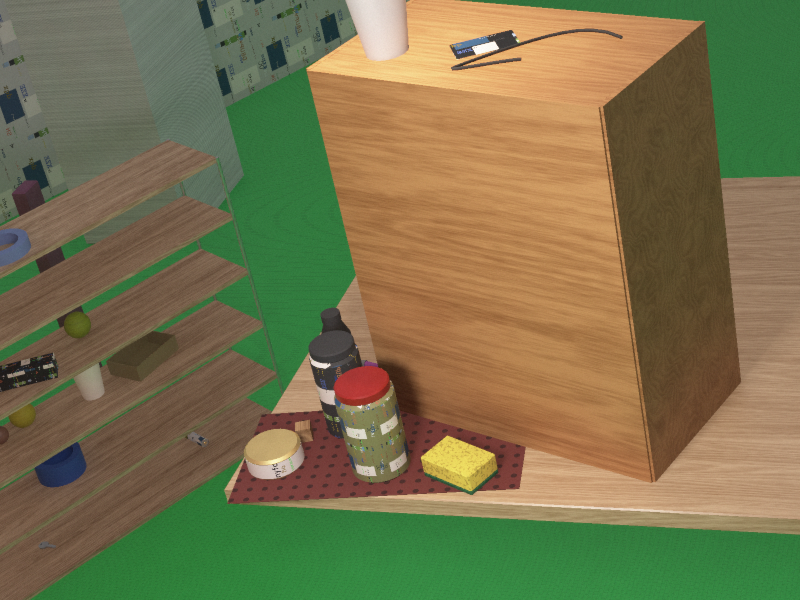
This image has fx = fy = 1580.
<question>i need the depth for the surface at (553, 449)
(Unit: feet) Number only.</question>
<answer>7.2</answer>
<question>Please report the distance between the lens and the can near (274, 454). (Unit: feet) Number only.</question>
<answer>7.5</answer>
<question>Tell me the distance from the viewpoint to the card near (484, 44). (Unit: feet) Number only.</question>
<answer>6.7</answer>
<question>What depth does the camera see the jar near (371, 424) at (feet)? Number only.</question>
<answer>7.1</answer>
